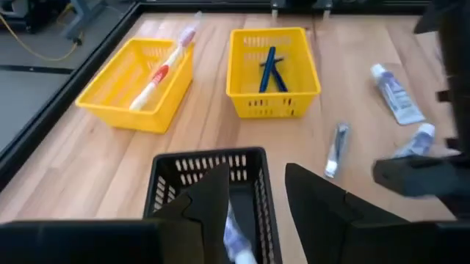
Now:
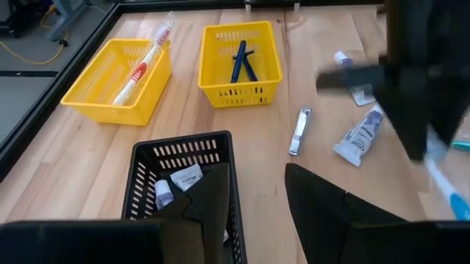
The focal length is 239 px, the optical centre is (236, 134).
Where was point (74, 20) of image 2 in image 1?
[89, 19]
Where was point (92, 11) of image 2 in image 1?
[108, 11]
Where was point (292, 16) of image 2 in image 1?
[321, 24]
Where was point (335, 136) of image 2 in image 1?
[376, 158]
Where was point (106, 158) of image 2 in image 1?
[119, 167]
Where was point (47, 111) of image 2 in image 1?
[59, 111]
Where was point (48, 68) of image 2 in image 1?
[61, 65]
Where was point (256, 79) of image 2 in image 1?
[286, 89]
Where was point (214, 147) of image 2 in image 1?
[244, 164]
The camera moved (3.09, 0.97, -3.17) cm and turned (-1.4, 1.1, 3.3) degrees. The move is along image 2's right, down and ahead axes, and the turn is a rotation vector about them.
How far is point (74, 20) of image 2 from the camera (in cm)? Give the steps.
Match in image 1: (89, 19)
Lens distortion: small
With the camera's turn undone = (89, 19) rotated by (1.4, -1.1, -3.3) degrees = (74, 19)
Shift in y = 19 - 20 = -1 px, too small to triangulate
Estimated depth ~ 236.4 cm
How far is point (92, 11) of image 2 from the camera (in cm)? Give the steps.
Match in image 1: (108, 11)
Lens distortion: small
With the camera's turn undone = (108, 11) rotated by (1.4, -1.1, -3.3) degrees = (93, 10)
Shift in x = 93 - 92 = 1 px, too small to triangulate
Estimated depth ~ 246.5 cm
